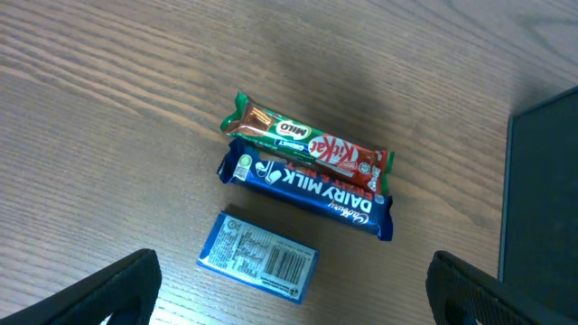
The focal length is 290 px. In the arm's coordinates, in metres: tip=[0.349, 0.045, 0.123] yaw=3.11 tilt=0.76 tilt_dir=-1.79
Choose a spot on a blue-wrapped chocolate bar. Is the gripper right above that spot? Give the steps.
Blue-wrapped chocolate bar: at (295, 184)
Where the gripper would land: (260, 256)
Offset right in the picture ≈ 0.024 m
Offset up in the picture ≈ 0.052 m
Picture right, in the arm's axes = (cos(yaw), sin(yaw)) = (cos(3.11), sin(3.11)) = (-1.000, 0.032)
Picture up, in the arm's axes = (-sin(yaw), cos(yaw)) = (-0.032, -1.000)
Move = offset right × picture right + offset up × picture up = 0.024 × (-1.000, 0.032) + 0.052 × (-0.032, -1.000) = (-0.026, -0.051) m
Goal = tip + move = (0.349, 0.045) + (-0.026, -0.051) = (0.323, -0.006) m
Length of the move = √((-0.026)² + (-0.051)²) = 0.057 m
Lined up (within 0.02 m)? 0.057 ≥ 0.02, so no
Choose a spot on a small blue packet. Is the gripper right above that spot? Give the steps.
Small blue packet: at (247, 253)
Where the gripper would land: (260, 256)
Offset right in the picture ≈ -0.008 m
Offset up in the picture ≈ 0.002 m
Picture right, in the arm's axes = (cos(yaw), sin(yaw)) = (cos(3.11), sin(3.11)) = (-1.000, 0.032)
Picture up, in the arm's axes = (-sin(yaw), cos(yaw)) = (-0.032, -1.000)
Move = offset right × picture right + offset up × picture up = -0.008 × (-1.000, 0.032) + 0.002 × (-0.032, -1.000) = (0.008, -0.002) m
Goal = tip + move = (0.349, 0.045) + (0.008, -0.002) = (0.357, 0.043) m
Length of the move = √(0.008² + (-0.002)²) = 0.008 m
Lined up (within 0.02 m)? 0.008 < 0.02, so yes
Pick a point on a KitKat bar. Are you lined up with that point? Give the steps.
KitKat bar: at (359, 165)
Where the gripper would land: (260, 256)
Offset right in the picture ≈ 0.076 m
Offset up in the picture ≈ 0.069 m
Picture right, in the arm's axes = (cos(yaw), sin(yaw)) = (cos(3.11), sin(3.11)) = (-1.000, 0.032)
Picture up, in the arm's axes = (-sin(yaw), cos(yaw)) = (-0.032, -1.000)
Move = offset right × picture right + offset up × picture up = 0.076 × (-1.000, 0.032) + 0.069 × (-0.032, -1.000) = (-0.078, -0.067) m
Goal = tip + move = (0.349, 0.045) + (-0.078, -0.067) = (0.271, -0.022) m
Length of the move = √((-0.078)² + (-0.067)²) = 0.103 m
Lined up (within 0.02 m)? 0.103 ≥ 0.02, so no
